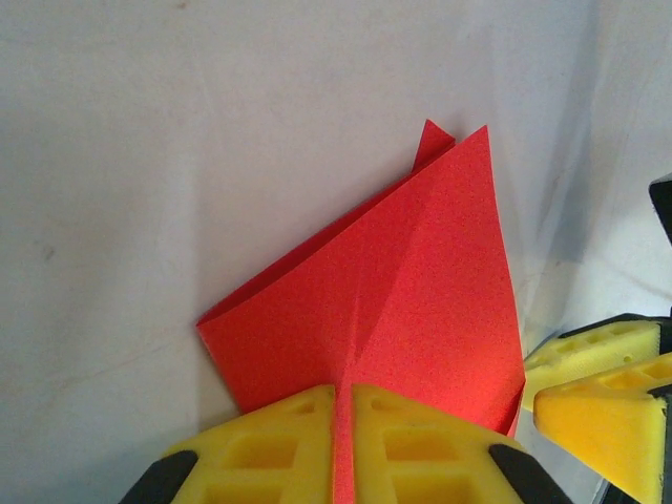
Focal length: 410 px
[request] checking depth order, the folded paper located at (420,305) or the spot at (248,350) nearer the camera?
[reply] The spot at (248,350)
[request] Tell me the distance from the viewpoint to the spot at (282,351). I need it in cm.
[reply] Around 8.5 centimeters
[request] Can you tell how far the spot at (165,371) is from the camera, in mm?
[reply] Around 69 millimeters
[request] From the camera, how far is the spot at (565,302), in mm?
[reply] Around 212 millimeters
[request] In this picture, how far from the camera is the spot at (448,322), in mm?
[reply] Around 128 millimeters
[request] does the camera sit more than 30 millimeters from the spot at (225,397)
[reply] Yep
